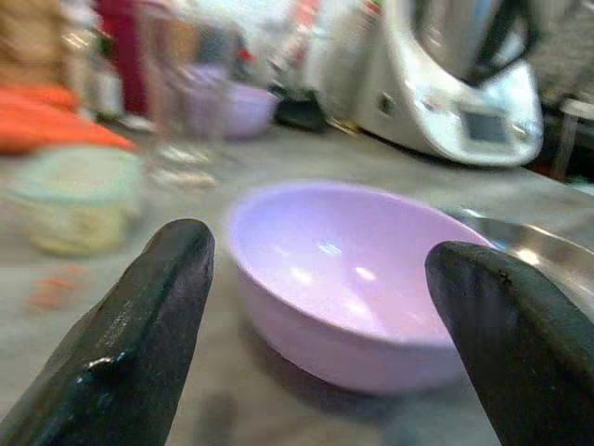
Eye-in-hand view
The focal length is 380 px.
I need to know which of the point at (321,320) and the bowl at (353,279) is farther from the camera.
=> bowl at (353,279)
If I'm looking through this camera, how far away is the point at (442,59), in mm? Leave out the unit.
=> 612
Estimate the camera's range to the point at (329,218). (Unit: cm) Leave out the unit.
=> 25.0
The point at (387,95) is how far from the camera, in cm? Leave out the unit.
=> 61.6
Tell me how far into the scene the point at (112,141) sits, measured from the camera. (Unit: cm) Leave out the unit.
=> 38.6
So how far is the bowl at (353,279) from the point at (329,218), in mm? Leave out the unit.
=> 43
